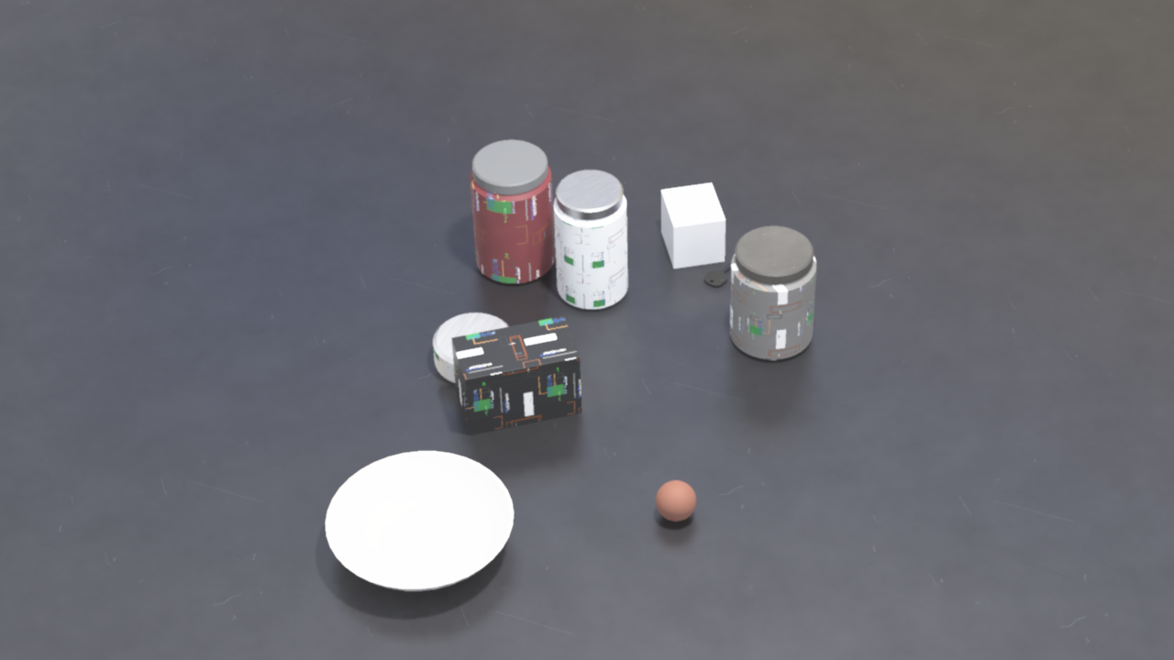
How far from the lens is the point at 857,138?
2671mm

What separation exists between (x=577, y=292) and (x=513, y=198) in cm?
12.5

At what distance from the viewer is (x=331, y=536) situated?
7.108 feet

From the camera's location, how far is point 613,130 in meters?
2.695

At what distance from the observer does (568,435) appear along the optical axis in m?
2.312

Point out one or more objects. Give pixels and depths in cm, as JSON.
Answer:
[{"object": "ball", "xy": [676, 500], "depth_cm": 219.3}, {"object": "bowl", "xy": [419, 521], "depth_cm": 222.3}]

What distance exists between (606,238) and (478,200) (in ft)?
0.491

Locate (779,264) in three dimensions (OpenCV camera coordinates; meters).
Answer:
(0.198, -0.067, 2.319)

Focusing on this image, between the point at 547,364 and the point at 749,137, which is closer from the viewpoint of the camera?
the point at 547,364

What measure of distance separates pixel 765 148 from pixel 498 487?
0.655m

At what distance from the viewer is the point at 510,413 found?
2311 millimetres

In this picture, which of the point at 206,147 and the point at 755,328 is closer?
the point at 755,328

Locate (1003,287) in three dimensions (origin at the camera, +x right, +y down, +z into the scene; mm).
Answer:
(456, -47, 2466)

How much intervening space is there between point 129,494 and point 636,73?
876 millimetres

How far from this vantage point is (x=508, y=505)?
2.189 m

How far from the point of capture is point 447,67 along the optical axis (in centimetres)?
280.0

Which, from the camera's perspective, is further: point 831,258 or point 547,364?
point 831,258

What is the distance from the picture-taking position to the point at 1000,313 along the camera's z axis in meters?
2.435
